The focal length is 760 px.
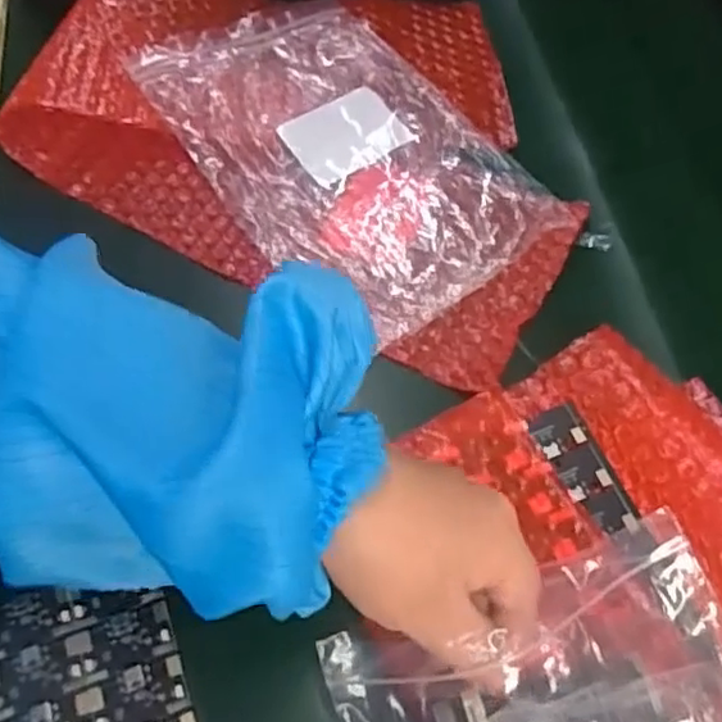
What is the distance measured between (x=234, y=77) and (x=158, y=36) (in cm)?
5.9

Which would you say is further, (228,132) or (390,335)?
(228,132)

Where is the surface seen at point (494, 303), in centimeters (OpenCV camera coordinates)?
(7.2, -3.3, 40.6)

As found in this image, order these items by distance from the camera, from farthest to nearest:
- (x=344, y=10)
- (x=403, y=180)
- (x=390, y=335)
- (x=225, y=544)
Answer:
(x=344, y=10) > (x=403, y=180) > (x=390, y=335) > (x=225, y=544)

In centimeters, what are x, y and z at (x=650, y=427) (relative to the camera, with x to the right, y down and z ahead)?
(13.4, 2.9, 34.8)

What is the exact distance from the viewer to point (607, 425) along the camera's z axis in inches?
14.10

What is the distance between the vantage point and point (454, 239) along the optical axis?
16.36 inches

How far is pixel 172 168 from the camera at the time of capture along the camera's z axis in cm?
44.1

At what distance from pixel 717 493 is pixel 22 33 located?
0.522m

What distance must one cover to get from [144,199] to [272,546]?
0.278 m

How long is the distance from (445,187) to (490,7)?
0.617 ft

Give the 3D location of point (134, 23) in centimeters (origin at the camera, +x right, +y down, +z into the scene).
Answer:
(-14.0, -21.1, 46.4)

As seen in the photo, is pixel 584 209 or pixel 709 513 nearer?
pixel 709 513

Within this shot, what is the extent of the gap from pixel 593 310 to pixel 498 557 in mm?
178

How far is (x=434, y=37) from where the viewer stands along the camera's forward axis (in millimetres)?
506

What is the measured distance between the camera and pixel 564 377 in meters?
0.371

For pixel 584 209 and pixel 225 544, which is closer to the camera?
pixel 225 544

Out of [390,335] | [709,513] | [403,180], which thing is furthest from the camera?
[403,180]

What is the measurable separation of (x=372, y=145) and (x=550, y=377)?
18.1cm

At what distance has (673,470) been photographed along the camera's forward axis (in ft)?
1.121

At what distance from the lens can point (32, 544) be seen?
24.6cm

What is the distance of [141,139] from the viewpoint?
44.2 cm

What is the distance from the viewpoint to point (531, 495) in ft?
1.128
